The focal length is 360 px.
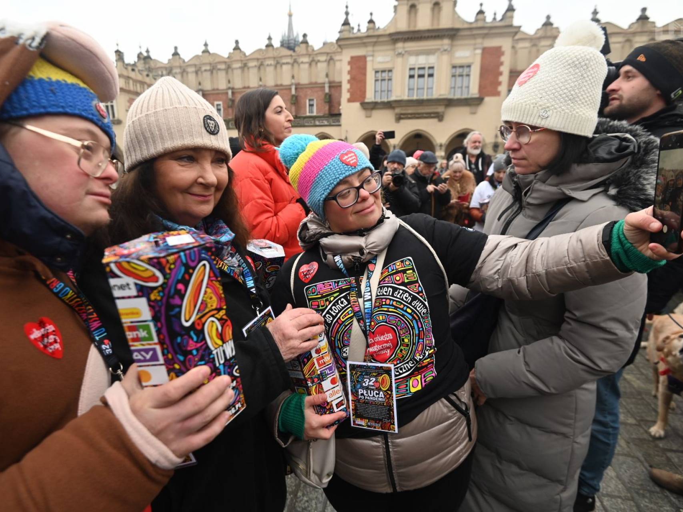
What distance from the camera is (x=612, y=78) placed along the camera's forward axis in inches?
107

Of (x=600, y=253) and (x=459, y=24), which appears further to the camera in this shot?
(x=459, y=24)

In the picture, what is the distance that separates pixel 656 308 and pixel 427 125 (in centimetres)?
2432

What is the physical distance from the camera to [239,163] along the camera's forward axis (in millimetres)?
2623

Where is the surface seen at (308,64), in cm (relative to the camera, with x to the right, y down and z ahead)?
(-280, -1596, 3007)

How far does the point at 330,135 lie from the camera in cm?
2619

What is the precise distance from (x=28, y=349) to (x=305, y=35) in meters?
34.9

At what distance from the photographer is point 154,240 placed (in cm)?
78

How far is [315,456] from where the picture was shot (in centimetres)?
142

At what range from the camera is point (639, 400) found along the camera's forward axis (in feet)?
12.0

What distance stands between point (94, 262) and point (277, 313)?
78 cm

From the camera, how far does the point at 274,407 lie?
140 centimetres

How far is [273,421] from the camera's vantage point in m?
1.39

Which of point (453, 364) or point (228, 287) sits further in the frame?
point (453, 364)

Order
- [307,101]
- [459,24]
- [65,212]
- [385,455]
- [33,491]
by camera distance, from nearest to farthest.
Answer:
[33,491] → [65,212] → [385,455] → [459,24] → [307,101]

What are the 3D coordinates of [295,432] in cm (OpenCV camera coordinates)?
(-18, 66, 135)

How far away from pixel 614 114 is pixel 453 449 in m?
2.49

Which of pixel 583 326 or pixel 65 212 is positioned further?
pixel 583 326

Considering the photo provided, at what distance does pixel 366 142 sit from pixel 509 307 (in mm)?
26809

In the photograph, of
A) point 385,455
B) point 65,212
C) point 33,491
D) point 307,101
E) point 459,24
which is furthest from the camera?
point 307,101

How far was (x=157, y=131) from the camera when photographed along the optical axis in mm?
1345

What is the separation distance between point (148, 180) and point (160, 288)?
0.90m

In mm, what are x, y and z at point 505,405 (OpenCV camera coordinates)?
(807, 736, 1806)
